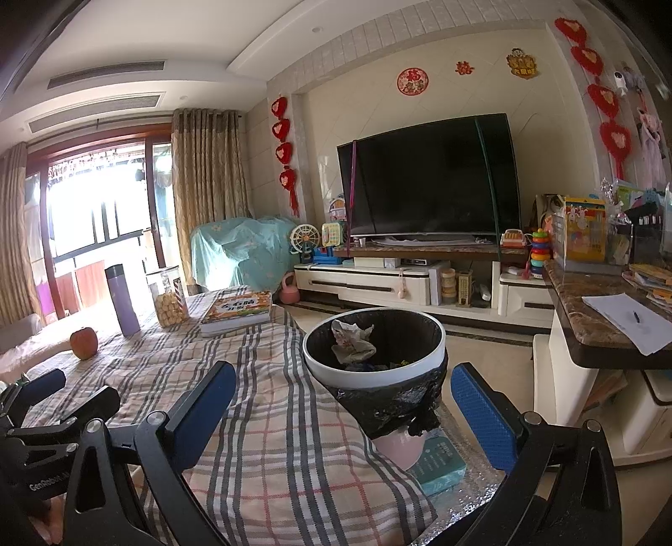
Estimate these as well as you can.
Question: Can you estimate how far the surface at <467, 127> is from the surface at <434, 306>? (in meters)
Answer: 1.074 meters

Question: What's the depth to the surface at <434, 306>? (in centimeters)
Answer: 144.9 centimeters

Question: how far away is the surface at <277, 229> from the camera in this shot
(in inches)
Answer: 85.7 inches

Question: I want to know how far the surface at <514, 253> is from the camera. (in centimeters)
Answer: 108.9 centimeters

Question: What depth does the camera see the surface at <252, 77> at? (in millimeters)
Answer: 1887 millimeters

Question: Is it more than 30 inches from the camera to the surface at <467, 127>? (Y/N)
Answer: Y

